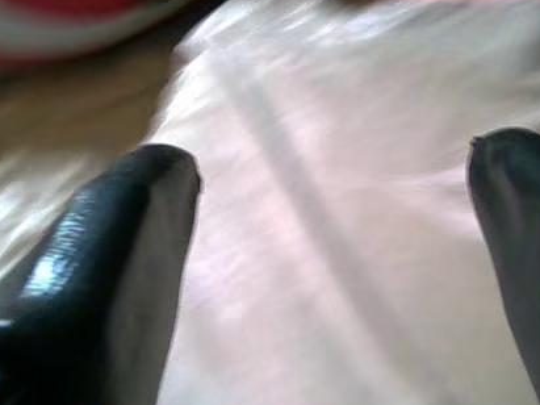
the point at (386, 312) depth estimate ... 23.6cm
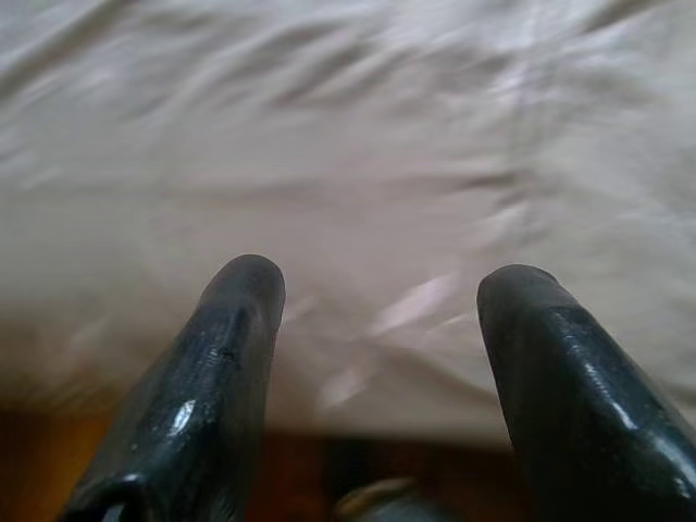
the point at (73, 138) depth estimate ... 33.2cm
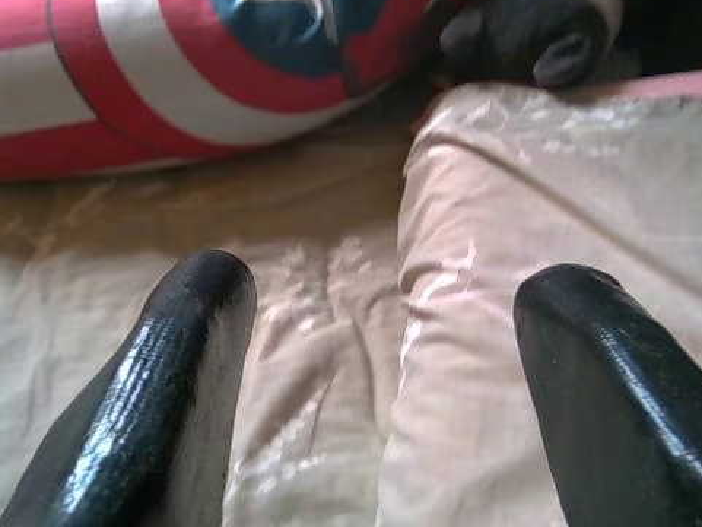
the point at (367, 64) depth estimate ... 60.8cm
